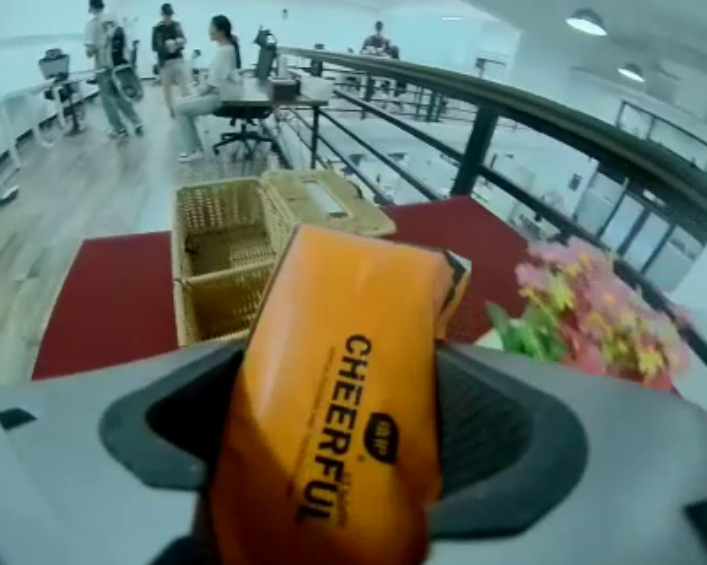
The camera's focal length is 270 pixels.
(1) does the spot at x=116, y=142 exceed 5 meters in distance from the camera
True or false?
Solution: False
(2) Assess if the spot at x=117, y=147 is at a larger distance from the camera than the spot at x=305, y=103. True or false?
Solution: True
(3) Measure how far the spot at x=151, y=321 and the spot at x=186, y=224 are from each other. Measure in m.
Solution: 0.14 meters
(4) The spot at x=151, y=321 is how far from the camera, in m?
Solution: 0.28 meters
